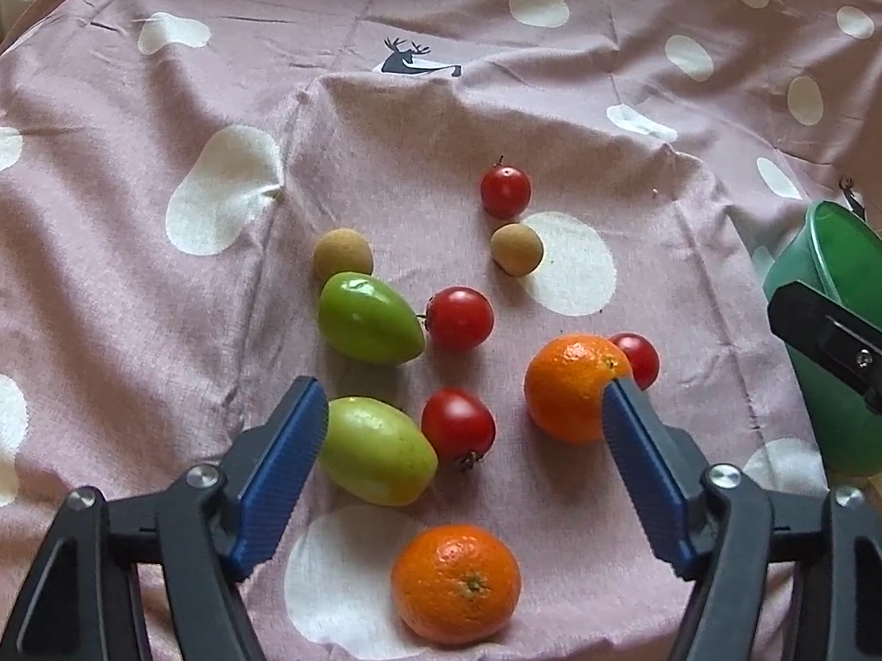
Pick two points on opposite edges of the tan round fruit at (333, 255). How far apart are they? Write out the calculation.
Actual size ~ 2.6 cm
Endpoints: (313, 260), (370, 248)
Size in pixels = sqrt((370 - 313)**2 + (260 - 248)**2) = 58 px
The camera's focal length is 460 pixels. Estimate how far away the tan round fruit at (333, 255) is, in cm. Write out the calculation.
Distance from the camera = focal length * actual size / size in pixels = 460 * 2.6 / 58 = 20.6 cm
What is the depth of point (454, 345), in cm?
19.3
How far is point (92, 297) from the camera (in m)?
0.14
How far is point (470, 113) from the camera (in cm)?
26.3
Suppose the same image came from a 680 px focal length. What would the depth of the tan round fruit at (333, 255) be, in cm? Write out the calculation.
Distance from the camera = focal length * actual size / size in pixels = 680 * 2.6 / 58 = 30.5 cm
